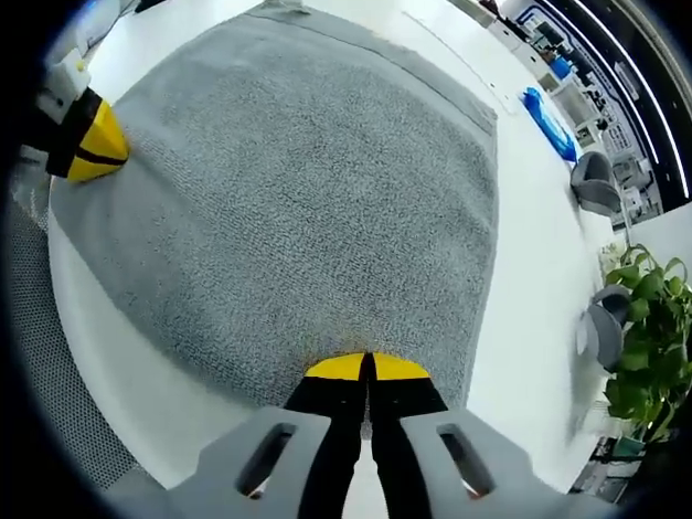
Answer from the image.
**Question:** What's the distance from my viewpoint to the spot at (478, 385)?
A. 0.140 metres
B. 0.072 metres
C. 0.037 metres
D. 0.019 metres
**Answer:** A. 0.140 metres

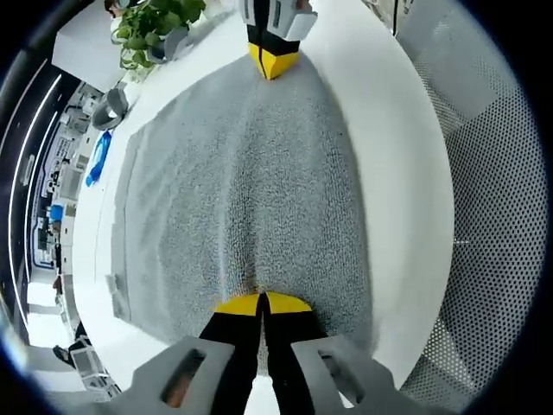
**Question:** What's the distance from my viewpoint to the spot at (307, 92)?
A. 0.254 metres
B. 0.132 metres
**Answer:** B. 0.132 metres

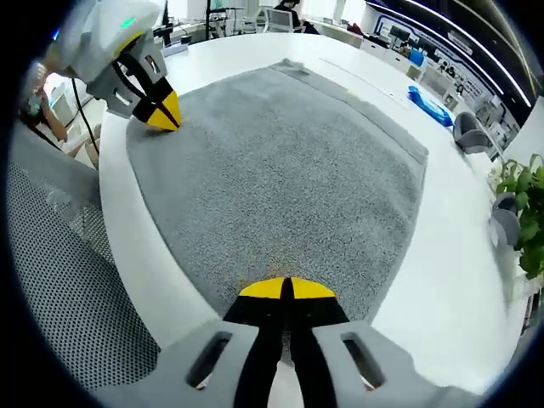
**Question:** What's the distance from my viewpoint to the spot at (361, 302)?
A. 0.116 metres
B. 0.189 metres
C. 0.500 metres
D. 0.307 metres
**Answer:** A. 0.116 metres

